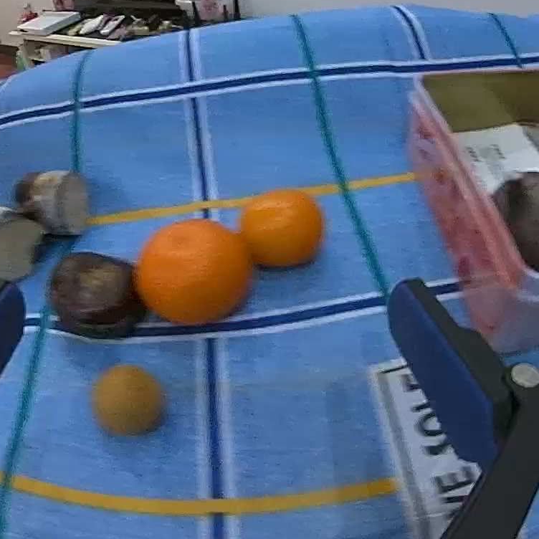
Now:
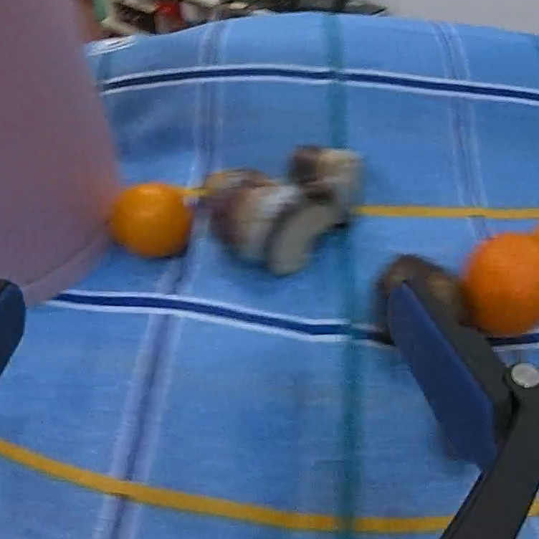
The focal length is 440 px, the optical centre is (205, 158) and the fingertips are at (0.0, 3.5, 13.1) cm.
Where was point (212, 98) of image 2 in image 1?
out of view
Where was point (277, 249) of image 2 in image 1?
out of view
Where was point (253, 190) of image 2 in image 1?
out of view
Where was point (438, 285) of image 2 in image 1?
[95, 275]
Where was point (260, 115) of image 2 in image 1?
[23, 153]
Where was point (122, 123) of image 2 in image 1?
out of view
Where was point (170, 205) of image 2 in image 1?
out of view
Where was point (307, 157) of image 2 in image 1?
[26, 182]
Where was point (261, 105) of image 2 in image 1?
[23, 144]
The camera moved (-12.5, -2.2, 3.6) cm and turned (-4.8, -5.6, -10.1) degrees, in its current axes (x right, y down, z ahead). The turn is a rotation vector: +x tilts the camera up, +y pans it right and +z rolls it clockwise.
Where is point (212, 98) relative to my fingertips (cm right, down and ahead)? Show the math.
In image 1: out of view, so can't triangulate
Estimated depth ≈ 26.0 cm
Right of the camera = (x − centre x) × depth / focal length = (212 − 205) × 26.0 / 440 = 0.4 cm
Down from the camera = (y − centre y) × depth / focal length = (98 − 158) × 26.0 / 440 = -3.5 cm
From the fingertips = (right, down, depth) − fingertips = (0.4, -3.5, 26.0) − (0.0, 3.5, 13.1) = (0.4, -7.0, 12.9) cm
Between the fingers? no
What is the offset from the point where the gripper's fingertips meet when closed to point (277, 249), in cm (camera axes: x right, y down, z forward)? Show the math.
In image 1: out of view, so can't triangulate
Estimated depth ≈ 17.7 cm
Right of the camera ≈ 3.0 cm
Down from the camera ≈ 3.8 cm
From the fingertips = (right, down, depth) − fingertips = (3.0, 3.8, 17.7) − (0.0, 3.5, 13.1) = (3.0, 0.3, 4.6) cm
Between the fingers? no
